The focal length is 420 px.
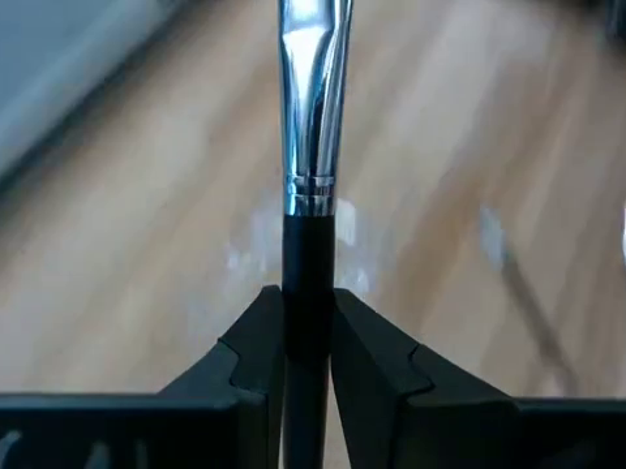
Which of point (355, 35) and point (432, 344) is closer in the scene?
point (432, 344)

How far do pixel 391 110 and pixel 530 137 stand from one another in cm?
11.9

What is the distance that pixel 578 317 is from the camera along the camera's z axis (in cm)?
31.3

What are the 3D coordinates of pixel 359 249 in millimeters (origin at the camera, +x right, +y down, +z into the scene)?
(32, 11, 302)

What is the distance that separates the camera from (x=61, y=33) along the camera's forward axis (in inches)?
12.81

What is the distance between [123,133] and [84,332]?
0.478ft

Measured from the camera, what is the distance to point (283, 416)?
10.0 cm

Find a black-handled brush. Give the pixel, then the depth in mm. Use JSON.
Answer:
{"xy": [312, 117], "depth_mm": 91}

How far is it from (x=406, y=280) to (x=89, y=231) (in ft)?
0.716

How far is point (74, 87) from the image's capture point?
0.306 meters

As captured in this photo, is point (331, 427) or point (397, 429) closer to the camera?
point (397, 429)

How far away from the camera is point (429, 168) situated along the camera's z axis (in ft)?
1.111

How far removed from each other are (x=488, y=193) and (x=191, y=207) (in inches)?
8.91

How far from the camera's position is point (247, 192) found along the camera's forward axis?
0.991 ft

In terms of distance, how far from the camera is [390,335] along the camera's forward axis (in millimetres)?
80

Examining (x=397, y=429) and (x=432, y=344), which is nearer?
(x=397, y=429)

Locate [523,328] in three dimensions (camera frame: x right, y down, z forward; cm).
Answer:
(14.4, 6.5, 30.2)

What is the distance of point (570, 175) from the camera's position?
1.184ft
